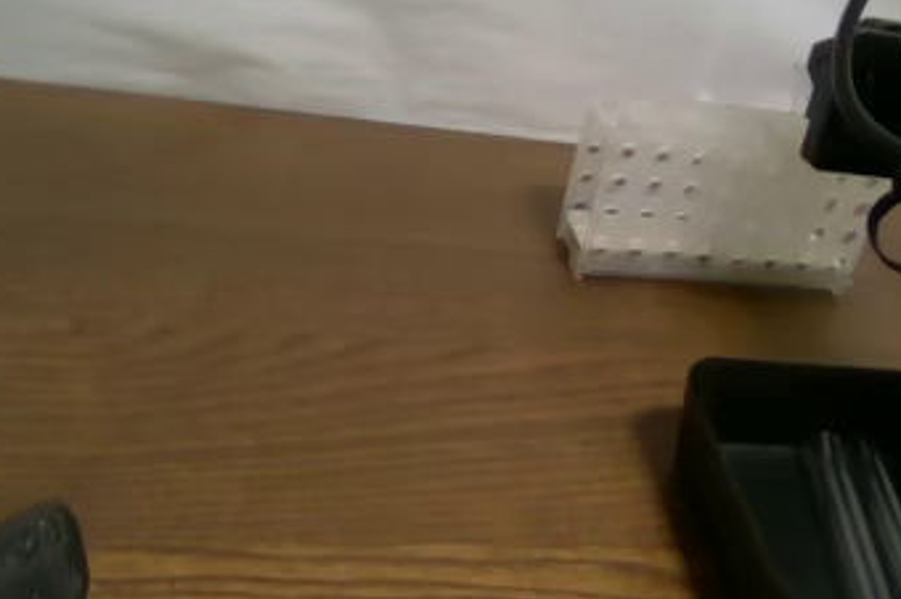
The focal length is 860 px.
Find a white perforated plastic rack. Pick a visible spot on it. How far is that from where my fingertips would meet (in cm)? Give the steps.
Where the fingertips would meet: at (497, 558), depth: about 9.6 cm
White perforated plastic rack: at (700, 200), depth: about 49.5 cm
Forward = object depth - fingertip depth = 49.5 - 9.6 = 39.9 cm
Right of the fingertips: about 11.8 cm
Down from the fingertips: about -5.9 cm
Distance = sqrt(forward^2 + right^2 + down^2) = sqrt(39.9^2 + 11.8^2 + (-5.9)^2) = 42.0 cm
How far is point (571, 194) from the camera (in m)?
0.499
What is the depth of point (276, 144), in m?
0.575
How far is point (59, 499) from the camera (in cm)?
30.6
